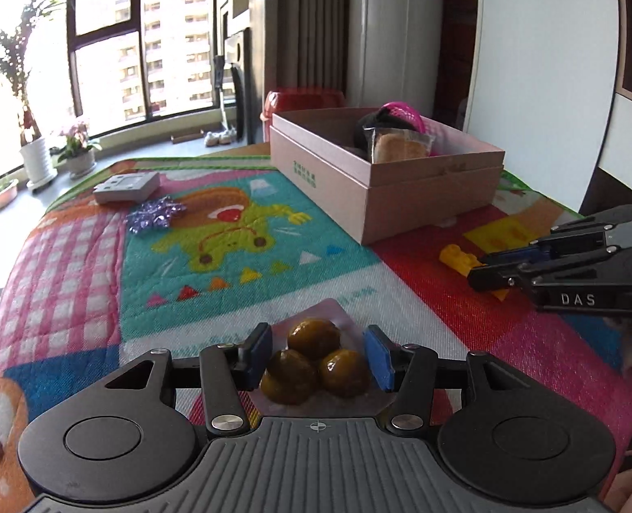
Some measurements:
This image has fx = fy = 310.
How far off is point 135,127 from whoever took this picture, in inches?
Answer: 88.3
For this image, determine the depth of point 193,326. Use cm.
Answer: 17.4
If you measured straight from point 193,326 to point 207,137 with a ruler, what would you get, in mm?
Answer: 2395
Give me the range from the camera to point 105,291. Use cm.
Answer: 19.1
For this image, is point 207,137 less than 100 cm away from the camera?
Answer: No
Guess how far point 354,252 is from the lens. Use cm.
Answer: 23.6
